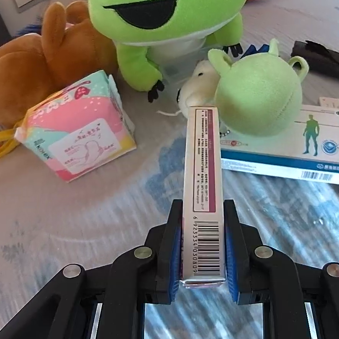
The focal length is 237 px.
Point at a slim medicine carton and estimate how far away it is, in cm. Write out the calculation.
Location: (201, 163)
Opposite edges: (183, 196), (222, 195)
Size in the image = sqrt((222 - 183)^2 + (196 - 195)^2) = 39 px
Physical size: about 1.8 cm
Distance = focal length * physical size / size in the image = 237 * 1.8 / 39 = 10.9 cm
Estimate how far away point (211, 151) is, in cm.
12.4
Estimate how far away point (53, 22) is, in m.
0.18
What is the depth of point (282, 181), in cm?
19.3
